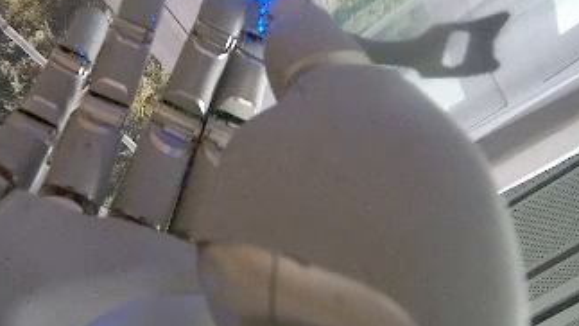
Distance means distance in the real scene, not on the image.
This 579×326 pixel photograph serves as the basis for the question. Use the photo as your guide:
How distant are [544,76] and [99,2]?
67.3 centimetres

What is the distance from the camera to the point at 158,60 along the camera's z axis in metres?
0.510

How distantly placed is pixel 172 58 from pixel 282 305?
1.666 feet

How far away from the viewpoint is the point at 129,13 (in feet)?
0.373

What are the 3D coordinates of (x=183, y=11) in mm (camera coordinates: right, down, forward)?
(-135, -180, 486)

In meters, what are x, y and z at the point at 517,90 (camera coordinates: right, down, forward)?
(0.340, -0.110, 0.723)

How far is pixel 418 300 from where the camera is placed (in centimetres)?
5.7

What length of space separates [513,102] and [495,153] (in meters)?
0.080

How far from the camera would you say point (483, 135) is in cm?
75.8

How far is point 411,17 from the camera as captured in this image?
59.6 cm

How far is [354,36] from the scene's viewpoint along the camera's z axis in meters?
0.584

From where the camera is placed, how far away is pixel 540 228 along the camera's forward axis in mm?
1411

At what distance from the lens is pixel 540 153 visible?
2.545ft

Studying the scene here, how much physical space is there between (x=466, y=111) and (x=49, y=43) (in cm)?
63.8

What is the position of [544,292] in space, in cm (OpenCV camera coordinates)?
(65.2, 31.1, 131.5)

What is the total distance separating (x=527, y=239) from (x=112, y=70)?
150.2 cm

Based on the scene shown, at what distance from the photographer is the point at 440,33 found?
24.54 inches
